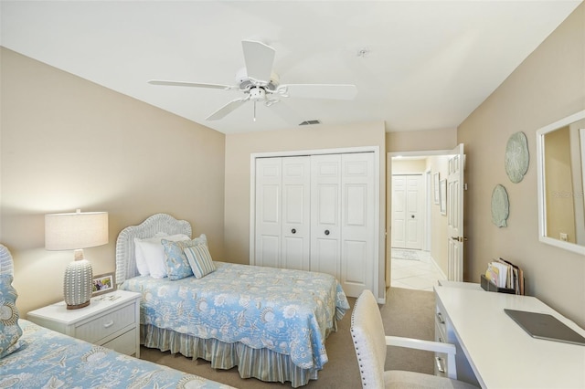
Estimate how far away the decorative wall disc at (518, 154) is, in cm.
199.8
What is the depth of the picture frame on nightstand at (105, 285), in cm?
225.4
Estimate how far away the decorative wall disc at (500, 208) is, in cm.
228.9
